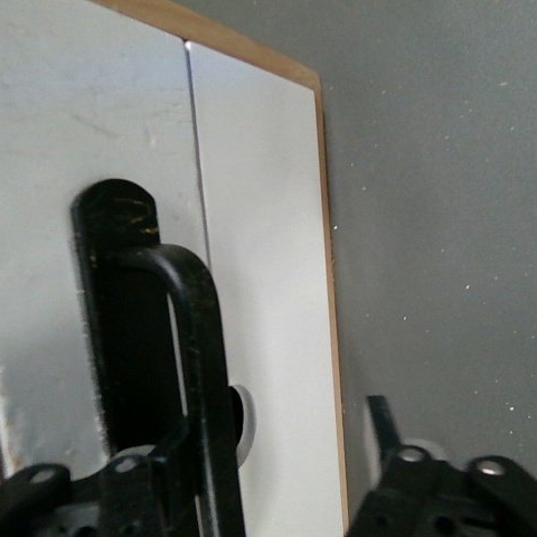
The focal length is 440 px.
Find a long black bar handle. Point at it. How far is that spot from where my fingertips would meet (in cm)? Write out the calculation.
Where the fingertips would meet: pixel (292, 437), depth ≈ 16.4 cm
Long black bar handle: pixel (188, 282), depth ≈ 12.8 cm
Forward = object depth - fingertip depth = 12.8 - 16.4 = -3.6 cm
Right of the fingertips ≈ -2.8 cm
Down from the fingertips ≈ -6.0 cm
Total distance = √(forward² + right² + down²) = √((-3.6)² + (-2.8)² + (-6.0)²) = 7.5 cm
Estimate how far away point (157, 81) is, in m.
0.15
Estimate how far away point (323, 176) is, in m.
0.27
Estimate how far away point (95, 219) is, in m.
0.13
